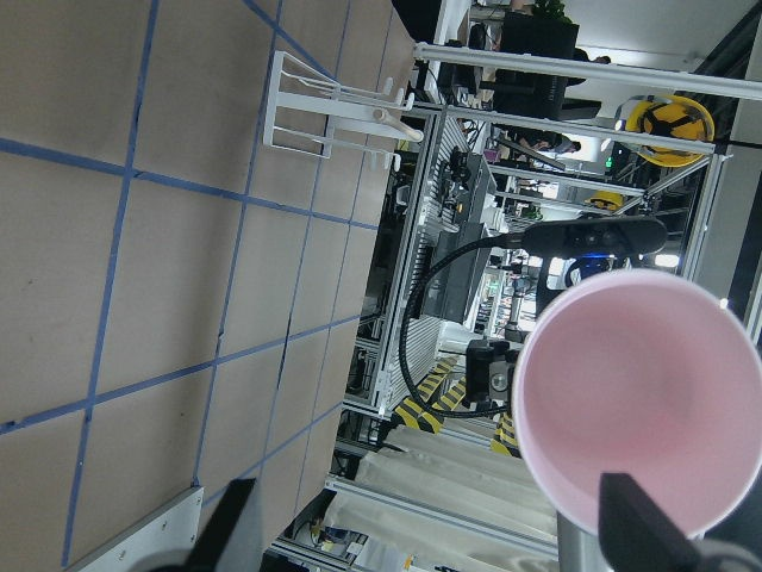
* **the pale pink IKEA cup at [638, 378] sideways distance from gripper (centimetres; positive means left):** -10
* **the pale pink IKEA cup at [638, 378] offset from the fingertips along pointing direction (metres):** 0.09
